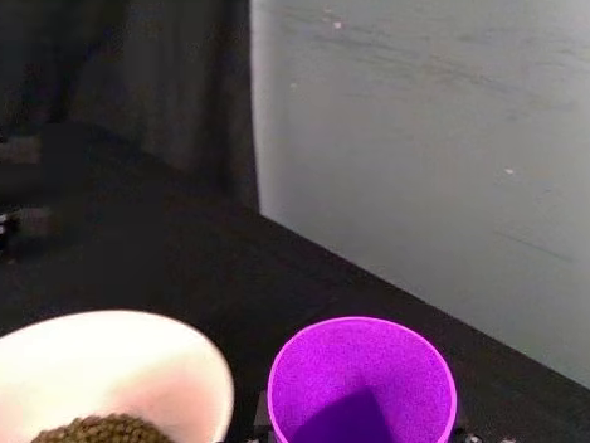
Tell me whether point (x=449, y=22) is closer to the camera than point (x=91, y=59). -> yes
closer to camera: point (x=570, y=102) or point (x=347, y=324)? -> point (x=347, y=324)
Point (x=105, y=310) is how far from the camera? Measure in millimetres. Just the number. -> 414
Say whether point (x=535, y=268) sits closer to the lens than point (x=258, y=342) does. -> no
